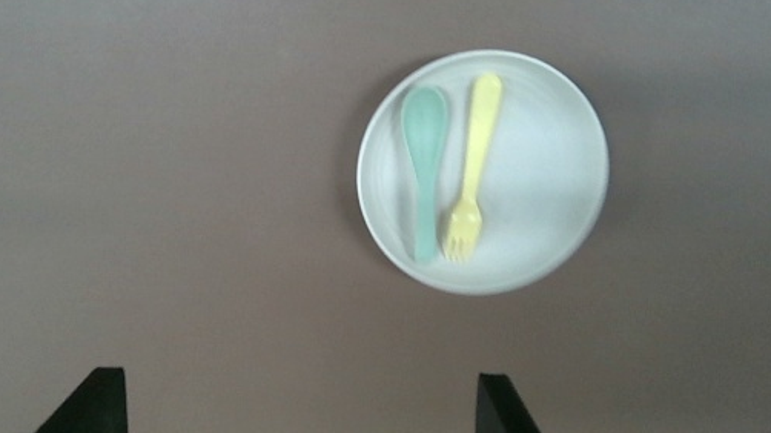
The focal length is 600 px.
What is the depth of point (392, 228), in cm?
50.4
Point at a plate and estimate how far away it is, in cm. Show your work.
Pixel: (544, 181)
Edge pixels: (357, 172), (607, 172)
Apparent size = 607 - 357 = 250 px
True size ≈ 20.2 cm
Depth = focal length * true size / apparent size = 600 * 20.2 / 250 = 48.5 cm
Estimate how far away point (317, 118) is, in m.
0.487
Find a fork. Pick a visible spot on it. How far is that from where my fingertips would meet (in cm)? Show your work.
Where the fingertips would meet: pixel (302, 406), depth ≈ 16.4 cm
Fork: pixel (486, 91), depth ≈ 46.9 cm
Ahead = object depth - fingertip depth = 46.9 - 16.4 = 30.5 cm
Right of the fingertips ≈ 12.6 cm
Down from the fingertips ≈ -13.3 cm
Total distance = sqrt(ahead^2 + right^2 + down^2) = sqrt(30.5^2 + 12.6^2 + (-13.3)^2) = 35.6 cm
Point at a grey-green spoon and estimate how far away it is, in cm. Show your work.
Pixel: (424, 105)
Edge pixels: (424, 88), (424, 261)
Apparent size = 261 - 88 = 173 px
True size ≈ 14.7 cm
Depth = focal length * true size / apparent size = 600 * 14.7 / 173 = 51.0 cm
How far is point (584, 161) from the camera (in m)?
0.482
